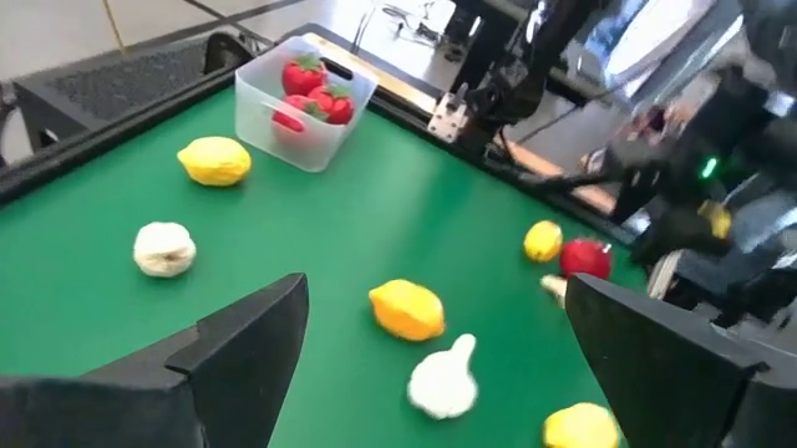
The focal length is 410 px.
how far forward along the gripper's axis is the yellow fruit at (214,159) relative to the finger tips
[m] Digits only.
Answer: 0.316
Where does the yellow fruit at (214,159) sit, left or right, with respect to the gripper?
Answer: left
